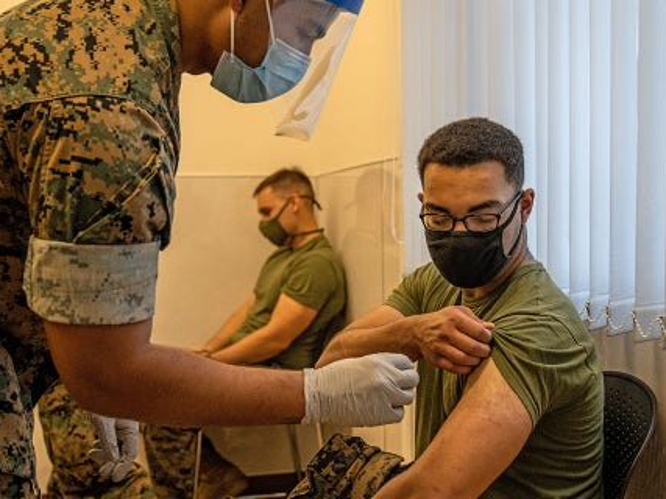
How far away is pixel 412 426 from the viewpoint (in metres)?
2.73

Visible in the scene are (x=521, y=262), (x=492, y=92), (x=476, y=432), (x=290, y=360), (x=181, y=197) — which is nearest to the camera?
(x=476, y=432)

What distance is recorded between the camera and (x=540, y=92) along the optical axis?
6.28ft

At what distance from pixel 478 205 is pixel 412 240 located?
100 centimetres

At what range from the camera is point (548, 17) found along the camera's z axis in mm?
1850

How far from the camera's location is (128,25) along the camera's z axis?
0.95 meters

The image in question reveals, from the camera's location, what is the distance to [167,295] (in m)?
4.05

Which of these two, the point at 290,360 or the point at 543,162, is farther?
the point at 290,360

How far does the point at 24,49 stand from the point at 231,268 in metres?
3.23

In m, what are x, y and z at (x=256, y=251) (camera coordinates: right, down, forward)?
(-0.38, 0.01, 4.15)

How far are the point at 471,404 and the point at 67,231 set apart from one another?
0.77 metres

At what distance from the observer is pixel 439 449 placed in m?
1.36

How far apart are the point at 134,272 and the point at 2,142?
0.68 feet

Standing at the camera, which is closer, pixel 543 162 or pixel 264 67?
pixel 264 67

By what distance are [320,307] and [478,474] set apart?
1.96 m

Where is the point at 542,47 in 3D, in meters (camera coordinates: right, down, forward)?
(0.49, -0.47, 1.90)

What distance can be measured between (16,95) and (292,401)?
0.47 m

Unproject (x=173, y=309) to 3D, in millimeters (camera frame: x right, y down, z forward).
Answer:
(-775, 293, 4058)

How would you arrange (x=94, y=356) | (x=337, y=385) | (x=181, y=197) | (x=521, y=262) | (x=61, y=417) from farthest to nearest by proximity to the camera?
(x=181, y=197), (x=61, y=417), (x=521, y=262), (x=337, y=385), (x=94, y=356)

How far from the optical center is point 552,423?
1.46m

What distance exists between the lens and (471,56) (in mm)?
2206

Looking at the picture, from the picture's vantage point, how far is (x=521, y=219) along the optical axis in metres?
1.64

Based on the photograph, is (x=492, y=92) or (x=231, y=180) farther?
(x=231, y=180)
